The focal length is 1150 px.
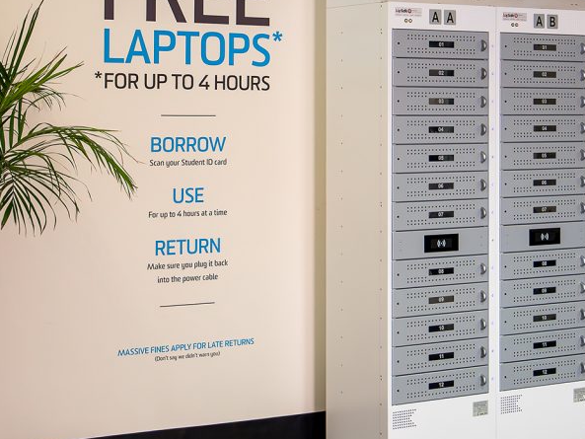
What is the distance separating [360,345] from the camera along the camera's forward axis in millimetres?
5292

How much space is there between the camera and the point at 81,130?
187 inches

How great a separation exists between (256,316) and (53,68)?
5.20 feet

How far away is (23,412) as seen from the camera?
4.96 m

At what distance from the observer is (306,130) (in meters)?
5.58

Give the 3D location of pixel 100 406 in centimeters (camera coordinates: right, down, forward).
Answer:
(-85, 83, 513)

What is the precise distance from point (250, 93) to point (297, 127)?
304 mm

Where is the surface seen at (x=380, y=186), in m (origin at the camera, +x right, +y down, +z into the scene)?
(0.39, -0.15, 5.13)

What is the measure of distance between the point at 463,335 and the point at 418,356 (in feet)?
0.86

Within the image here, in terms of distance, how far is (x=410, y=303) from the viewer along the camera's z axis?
17.0 ft

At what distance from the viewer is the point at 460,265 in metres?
5.30

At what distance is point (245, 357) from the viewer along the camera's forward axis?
18.0 feet

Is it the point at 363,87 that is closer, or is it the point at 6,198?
the point at 6,198

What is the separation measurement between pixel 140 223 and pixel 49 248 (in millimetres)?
430

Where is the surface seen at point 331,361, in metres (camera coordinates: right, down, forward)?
(0.19, 0.67, 5.48)

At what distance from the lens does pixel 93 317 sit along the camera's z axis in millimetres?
5072

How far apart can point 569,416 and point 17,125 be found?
2.94 meters

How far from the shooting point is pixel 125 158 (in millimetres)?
5106

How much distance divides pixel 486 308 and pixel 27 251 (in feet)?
6.91

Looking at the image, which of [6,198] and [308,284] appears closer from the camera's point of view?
[6,198]
